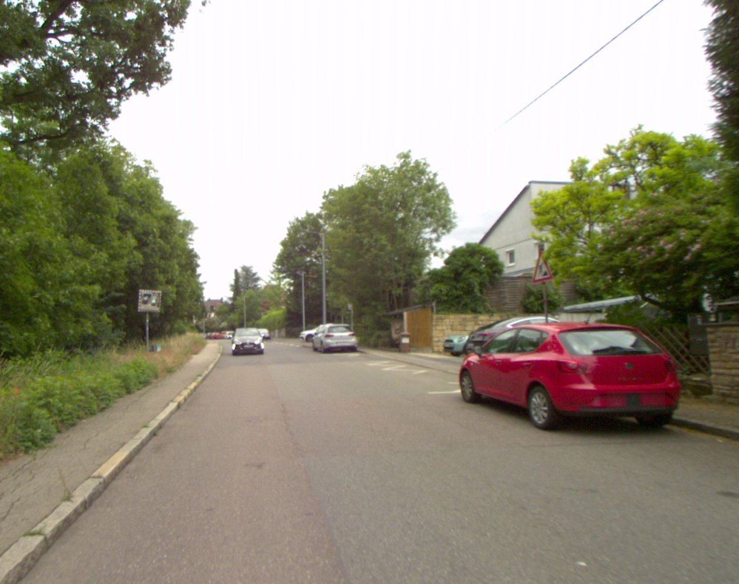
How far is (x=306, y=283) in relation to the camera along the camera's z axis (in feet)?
209

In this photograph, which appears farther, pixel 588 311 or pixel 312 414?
pixel 588 311

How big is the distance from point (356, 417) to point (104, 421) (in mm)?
4340

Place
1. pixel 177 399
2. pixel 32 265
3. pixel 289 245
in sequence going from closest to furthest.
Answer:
pixel 177 399 < pixel 32 265 < pixel 289 245

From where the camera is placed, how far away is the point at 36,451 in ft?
18.4

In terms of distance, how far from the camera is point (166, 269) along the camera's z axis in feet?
83.3

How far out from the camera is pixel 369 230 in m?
32.6

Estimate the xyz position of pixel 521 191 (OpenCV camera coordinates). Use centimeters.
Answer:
(933, -641, 3711)

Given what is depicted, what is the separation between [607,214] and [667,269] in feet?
8.35

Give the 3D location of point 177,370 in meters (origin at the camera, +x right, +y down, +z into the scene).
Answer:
(-6.78, 2.72, 17.11)

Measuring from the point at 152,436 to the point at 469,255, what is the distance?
20715mm

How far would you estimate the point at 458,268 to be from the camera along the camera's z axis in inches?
1009

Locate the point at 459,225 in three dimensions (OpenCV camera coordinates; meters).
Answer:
(4.41, -3.49, 29.85)

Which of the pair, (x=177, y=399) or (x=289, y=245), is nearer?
(x=177, y=399)

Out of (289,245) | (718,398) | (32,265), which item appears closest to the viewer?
(718,398)

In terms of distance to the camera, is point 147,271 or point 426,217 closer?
point 147,271

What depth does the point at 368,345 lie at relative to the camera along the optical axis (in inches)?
1193

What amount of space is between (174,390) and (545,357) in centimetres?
844

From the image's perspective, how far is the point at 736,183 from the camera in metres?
7.69

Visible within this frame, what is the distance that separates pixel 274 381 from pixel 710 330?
972cm

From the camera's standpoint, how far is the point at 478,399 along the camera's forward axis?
30.8ft

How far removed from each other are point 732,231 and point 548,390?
14.8 ft

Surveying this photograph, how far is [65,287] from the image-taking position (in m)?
13.5
